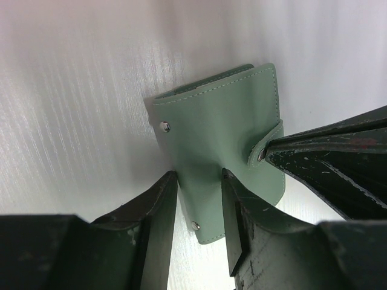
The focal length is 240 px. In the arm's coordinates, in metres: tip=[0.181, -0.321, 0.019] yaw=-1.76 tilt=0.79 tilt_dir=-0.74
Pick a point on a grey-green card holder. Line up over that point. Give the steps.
Grey-green card holder: pixel (218, 127)
Going straight down, the gripper lands at: (198, 175)
Offset right in the picture ≈ 0.009 m
Offset up in the picture ≈ 0.031 m
Picture right, in the arm's axes = (cos(yaw), sin(yaw)) = (cos(-1.76), sin(-1.76)) = (-0.188, -0.982)
Picture up, in the arm's axes = (-sin(yaw), cos(yaw)) = (0.982, -0.188)
Move = offset right × picture right + offset up × picture up = 0.009 × (-0.188, -0.982) + 0.031 × (0.982, -0.188) = (0.029, -0.015) m
New position = tip + move = (0.181, -0.321) + (0.029, -0.015) = (0.210, -0.336) m
Length of the move = √(0.029² + (-0.015)²) = 0.033 m
Lined up before moving (within 0.02 m)? 0.033 ≥ 0.02, so no
